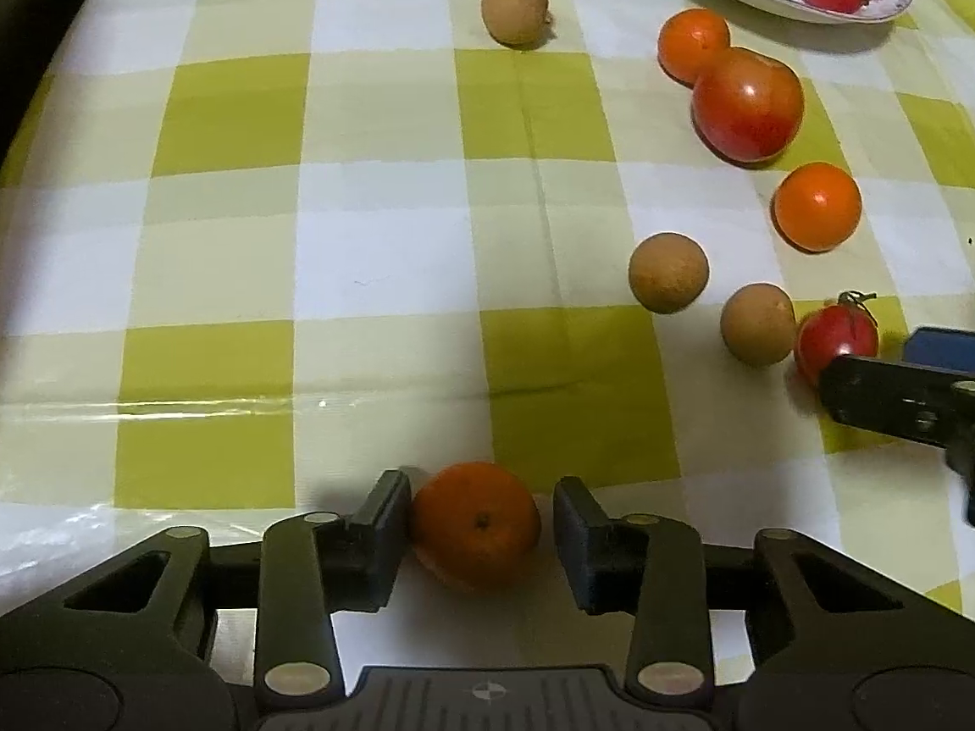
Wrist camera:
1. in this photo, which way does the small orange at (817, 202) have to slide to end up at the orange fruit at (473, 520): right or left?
Left.
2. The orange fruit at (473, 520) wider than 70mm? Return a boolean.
False
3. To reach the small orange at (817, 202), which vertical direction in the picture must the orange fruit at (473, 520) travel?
Up.
